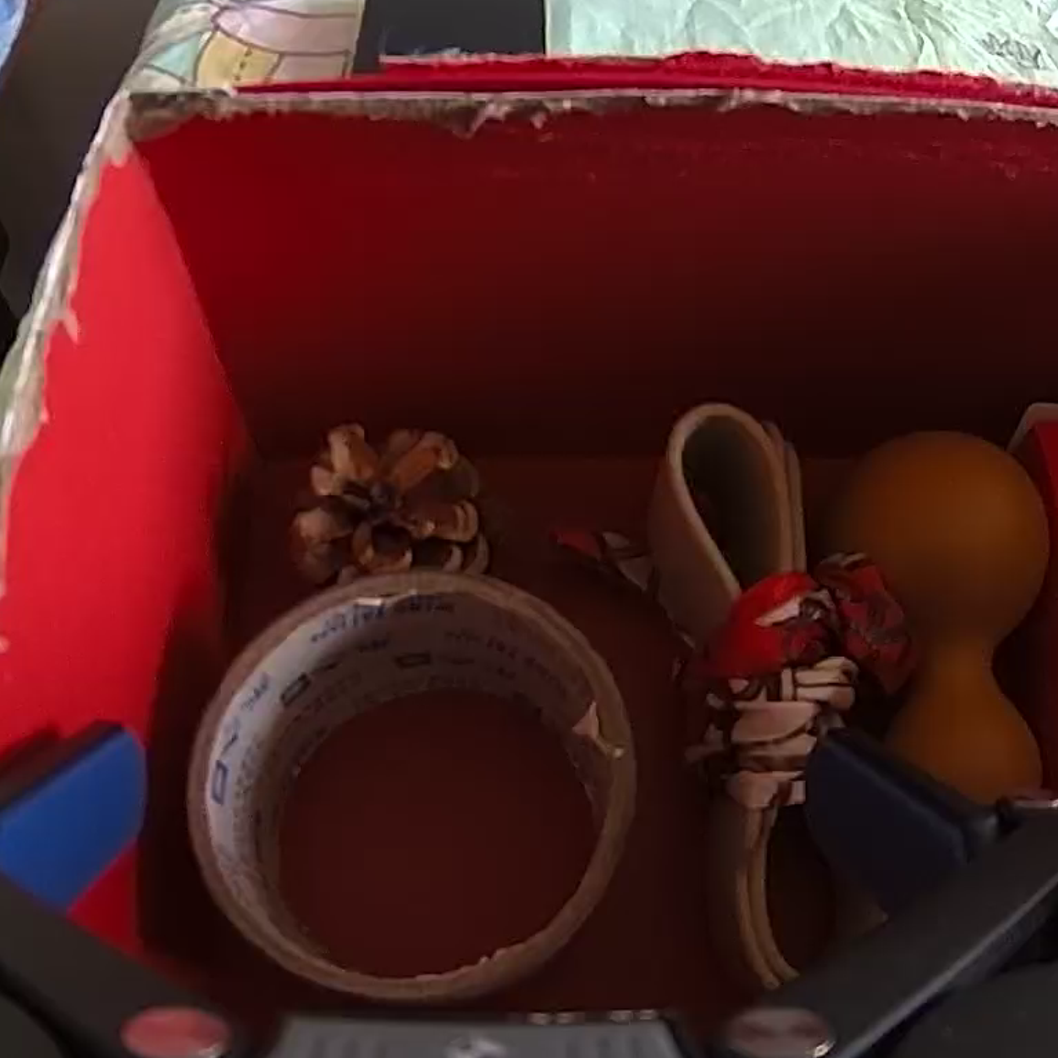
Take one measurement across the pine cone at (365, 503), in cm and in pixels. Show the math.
Actual span ≈ 4.2 cm
Opposite edges: (296, 510), (477, 494)
Apparent span = sqrt((477 - 296)^2 + (510 - 494)^2) = 182 px
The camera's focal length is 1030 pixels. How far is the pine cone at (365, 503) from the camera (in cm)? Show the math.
Depth = focal length * actual span / apparent span = 1030 * 4.2 / 182 = 23.8 cm
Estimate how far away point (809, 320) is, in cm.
22.2
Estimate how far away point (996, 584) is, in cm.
21.0
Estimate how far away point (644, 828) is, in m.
0.225
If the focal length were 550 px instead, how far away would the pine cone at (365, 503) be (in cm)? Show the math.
Depth = focal length * actual span / apparent span = 550 * 4.2 / 182 = 12.7 cm
